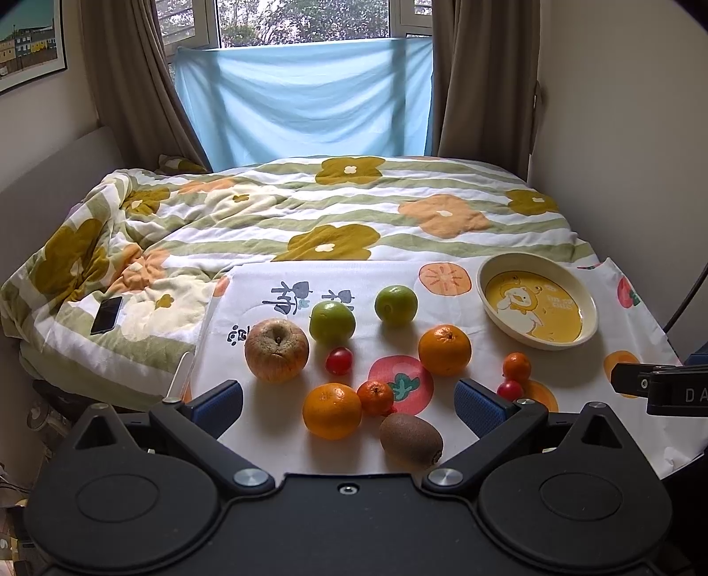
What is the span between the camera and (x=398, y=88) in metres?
1.369

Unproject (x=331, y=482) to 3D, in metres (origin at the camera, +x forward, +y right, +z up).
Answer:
(0.062, -0.004, -0.037)

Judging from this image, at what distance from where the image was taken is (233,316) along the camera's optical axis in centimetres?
44.4

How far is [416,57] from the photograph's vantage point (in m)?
1.247

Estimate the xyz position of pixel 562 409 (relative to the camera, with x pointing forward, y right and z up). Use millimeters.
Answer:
(317, 249, -120)

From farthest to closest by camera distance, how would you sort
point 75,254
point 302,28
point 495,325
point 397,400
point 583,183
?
point 302,28 > point 583,183 > point 75,254 > point 495,325 > point 397,400

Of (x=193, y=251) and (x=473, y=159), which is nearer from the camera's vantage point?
(x=193, y=251)

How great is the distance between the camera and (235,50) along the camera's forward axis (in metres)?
1.173

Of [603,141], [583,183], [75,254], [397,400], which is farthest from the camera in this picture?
[583,183]

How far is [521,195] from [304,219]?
0.822 meters

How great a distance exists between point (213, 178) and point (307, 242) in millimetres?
688

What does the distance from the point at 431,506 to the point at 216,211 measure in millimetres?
1167

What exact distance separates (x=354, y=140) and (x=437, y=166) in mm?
540

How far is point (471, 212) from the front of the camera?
99.8cm

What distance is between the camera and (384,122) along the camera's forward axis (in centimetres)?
149.2

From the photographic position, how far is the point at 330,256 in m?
0.825

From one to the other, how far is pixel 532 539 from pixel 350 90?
5.670 feet

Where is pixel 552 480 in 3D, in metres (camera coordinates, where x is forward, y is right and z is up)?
(0.053, 0.043, -0.037)

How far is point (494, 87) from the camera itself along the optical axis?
1185 millimetres

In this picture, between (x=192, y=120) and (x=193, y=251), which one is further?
(x=192, y=120)

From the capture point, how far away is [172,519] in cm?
4.4

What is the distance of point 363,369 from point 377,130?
150.5 cm

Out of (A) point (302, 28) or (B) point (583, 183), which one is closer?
(B) point (583, 183)
